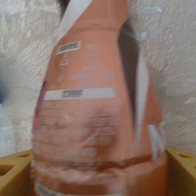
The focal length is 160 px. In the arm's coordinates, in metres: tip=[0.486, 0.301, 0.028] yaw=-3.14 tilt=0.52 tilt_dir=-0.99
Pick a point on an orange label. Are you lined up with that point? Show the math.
Orange label: at (95, 122)
Where the gripper would land: (108, 148)
Error right in the picture ≈ 0.010 m (as if seen from straight overhead; perspective puts the point's pixel left of the landing spot)
Error up in the picture ≈ 0.028 m
Picture right, in the arm's axes = (cos(yaw), sin(yaw)) = (cos(-3.14), sin(-3.14)) = (-1.000, -0.002)
Picture up, in the arm's axes = (-sin(yaw), cos(yaw)) = (0.002, -1.000)
Move = error right × picture right + error up × picture up = 0.010 × (-1.000, -0.002) + 0.028 × (0.002, -1.000) = (-0.010, -0.028) m
Target = tip + move = (0.486, 0.301) + (-0.010, -0.028) = (0.476, 0.273) m
Length of the move = √((-0.010)² + (-0.028)²) = 0.030 m
Lined up (within 0.02 m)? 0.030 ≥ 0.02, so no
